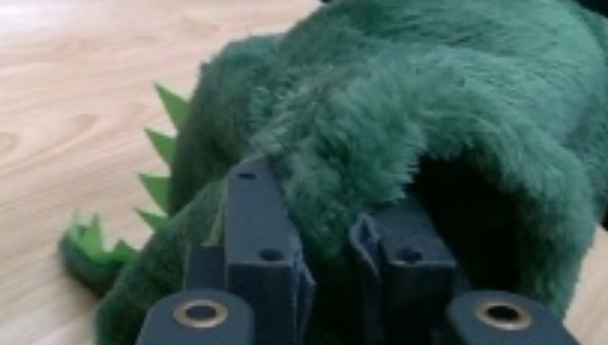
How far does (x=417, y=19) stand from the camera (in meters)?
0.140

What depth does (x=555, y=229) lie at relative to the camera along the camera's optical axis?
9.9 cm

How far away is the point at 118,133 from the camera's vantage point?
348 millimetres

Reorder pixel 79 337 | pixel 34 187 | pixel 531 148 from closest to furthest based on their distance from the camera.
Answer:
pixel 531 148 → pixel 79 337 → pixel 34 187

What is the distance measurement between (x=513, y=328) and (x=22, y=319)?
8.44 inches

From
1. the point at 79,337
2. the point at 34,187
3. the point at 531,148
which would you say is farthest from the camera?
the point at 34,187

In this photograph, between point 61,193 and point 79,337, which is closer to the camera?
point 79,337

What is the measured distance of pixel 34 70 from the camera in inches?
13.92

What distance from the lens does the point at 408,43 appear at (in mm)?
137

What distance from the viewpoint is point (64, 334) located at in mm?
241

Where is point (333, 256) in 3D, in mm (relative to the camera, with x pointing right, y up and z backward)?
(4, -12, -95)

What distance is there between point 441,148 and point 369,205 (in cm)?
1.4

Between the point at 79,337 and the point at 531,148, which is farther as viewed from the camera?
the point at 79,337

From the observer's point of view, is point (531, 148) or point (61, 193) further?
point (61, 193)

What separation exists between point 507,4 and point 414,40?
0.021 meters

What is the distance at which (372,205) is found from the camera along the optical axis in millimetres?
97

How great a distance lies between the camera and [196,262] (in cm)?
9.2

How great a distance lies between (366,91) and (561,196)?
3.2 cm

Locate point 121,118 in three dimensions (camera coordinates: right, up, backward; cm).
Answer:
(-10.3, 3.0, -35.8)

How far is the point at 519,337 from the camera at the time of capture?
0.069m

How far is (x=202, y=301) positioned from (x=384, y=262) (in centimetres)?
2.5

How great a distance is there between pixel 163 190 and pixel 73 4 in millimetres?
179

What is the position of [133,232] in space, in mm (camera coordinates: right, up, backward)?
(-80, -28, -298)
